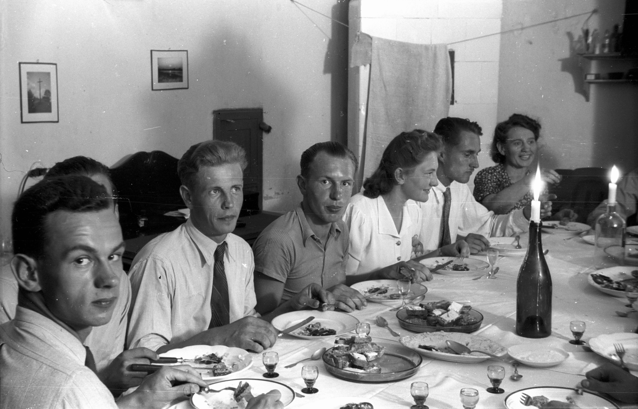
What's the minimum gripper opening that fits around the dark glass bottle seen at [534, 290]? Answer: ~0.10 m.
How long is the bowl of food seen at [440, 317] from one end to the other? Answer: ~0.24 m.
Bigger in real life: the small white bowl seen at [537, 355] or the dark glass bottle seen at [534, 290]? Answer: The dark glass bottle.
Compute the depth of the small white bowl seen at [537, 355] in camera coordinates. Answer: ~2.33 m.
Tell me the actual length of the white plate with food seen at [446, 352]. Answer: ~0.29 m.
